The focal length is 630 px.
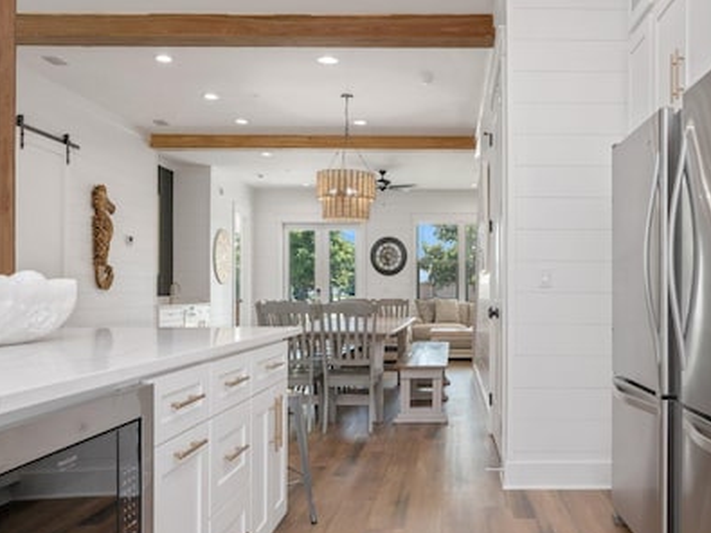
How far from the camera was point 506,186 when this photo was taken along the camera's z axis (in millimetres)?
3463

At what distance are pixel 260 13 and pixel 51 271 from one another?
326 centimetres

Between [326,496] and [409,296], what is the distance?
25.1ft

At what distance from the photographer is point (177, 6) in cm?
445

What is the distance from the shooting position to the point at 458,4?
14.1 feet

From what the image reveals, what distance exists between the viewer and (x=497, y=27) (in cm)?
414

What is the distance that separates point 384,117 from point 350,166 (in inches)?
82.9

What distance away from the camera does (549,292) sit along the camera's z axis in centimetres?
336

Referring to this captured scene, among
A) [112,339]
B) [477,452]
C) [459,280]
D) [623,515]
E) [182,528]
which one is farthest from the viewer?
[459,280]

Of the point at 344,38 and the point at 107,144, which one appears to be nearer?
the point at 344,38

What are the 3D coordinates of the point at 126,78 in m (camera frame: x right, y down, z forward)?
(-2.11, -1.74, 5.95)

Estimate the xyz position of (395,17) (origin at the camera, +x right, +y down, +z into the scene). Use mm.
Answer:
(286, -1764, 4466)

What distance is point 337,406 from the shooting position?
5481 mm

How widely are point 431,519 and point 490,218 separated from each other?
9.48ft

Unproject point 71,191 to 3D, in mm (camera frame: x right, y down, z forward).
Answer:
(-2816, -738, 6374)

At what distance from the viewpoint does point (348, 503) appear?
3067 mm

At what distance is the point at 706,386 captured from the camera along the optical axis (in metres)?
1.82

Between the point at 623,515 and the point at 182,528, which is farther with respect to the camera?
the point at 623,515

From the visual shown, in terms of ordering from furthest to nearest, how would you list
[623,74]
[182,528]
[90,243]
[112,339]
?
[90,243] → [623,74] → [112,339] → [182,528]

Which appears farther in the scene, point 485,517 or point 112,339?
point 485,517

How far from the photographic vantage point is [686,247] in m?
1.97

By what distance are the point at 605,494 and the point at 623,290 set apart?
4.07 feet

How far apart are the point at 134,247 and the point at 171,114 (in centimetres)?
166
